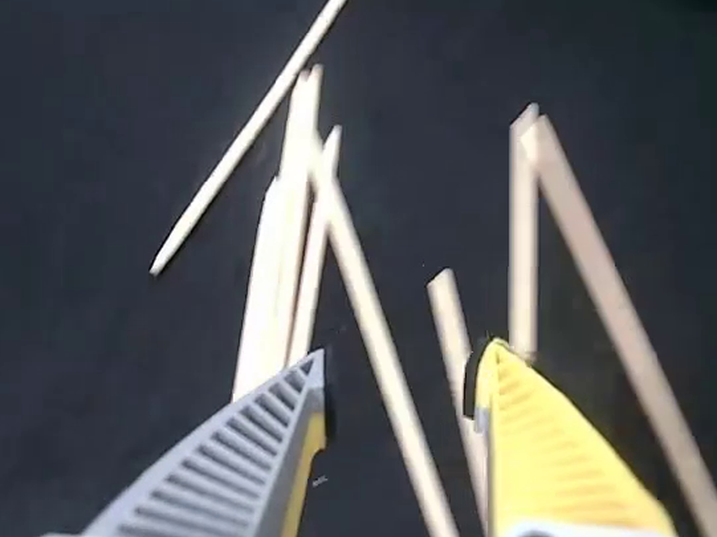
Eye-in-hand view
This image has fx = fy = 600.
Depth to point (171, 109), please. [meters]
It's about 0.259 m away.

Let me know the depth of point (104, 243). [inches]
About 9.5 in.

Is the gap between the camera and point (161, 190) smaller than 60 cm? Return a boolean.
true

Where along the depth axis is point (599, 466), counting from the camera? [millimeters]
94 mm.

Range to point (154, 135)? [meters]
About 0.255 m.

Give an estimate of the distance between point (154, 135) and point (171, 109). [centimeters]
That's roughly 1.4 cm.

